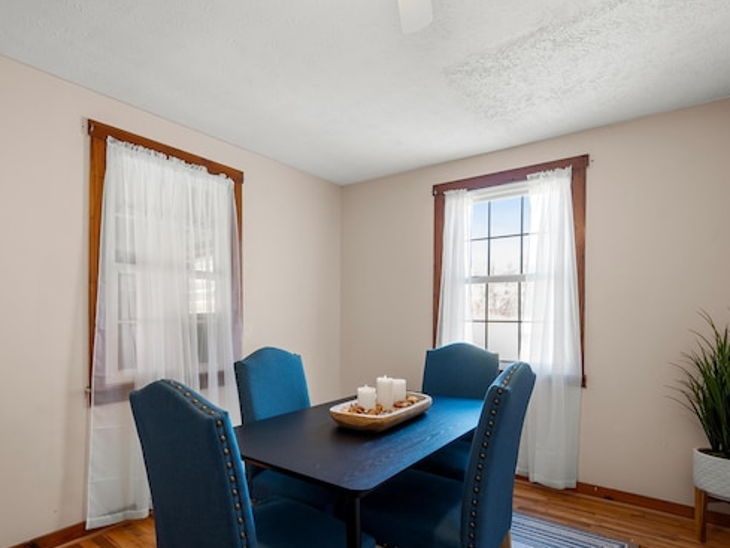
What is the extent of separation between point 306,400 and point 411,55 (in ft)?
6.21

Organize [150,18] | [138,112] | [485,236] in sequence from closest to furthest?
[150,18] → [138,112] → [485,236]

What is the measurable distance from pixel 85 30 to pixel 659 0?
242 centimetres

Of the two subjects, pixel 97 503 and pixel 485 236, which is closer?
pixel 97 503

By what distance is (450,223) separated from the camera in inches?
145

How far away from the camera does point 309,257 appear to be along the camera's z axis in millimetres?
3955

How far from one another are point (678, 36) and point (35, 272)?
130 inches

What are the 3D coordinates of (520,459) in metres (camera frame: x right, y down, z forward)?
(1.14, 1.39, 3.26)

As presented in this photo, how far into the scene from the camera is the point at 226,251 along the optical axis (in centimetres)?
308

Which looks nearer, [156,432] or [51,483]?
[156,432]

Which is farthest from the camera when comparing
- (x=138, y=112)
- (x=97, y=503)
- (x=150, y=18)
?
(x=138, y=112)

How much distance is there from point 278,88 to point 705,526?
3.39m

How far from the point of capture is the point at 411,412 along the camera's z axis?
1.95 metres

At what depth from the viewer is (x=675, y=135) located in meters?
2.95

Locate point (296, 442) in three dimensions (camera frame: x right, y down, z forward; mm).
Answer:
(-274, 664, 1624)

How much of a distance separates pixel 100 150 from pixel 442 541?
261 cm

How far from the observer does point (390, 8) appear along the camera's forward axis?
6.15 ft

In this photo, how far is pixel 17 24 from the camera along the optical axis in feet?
5.99

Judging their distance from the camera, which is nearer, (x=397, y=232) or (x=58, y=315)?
(x=58, y=315)

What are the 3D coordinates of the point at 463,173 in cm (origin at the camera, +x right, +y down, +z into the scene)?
(79, -81, 373)

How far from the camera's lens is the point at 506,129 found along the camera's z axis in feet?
10.3

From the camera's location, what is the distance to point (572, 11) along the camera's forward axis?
197cm

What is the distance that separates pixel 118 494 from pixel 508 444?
87.0 inches
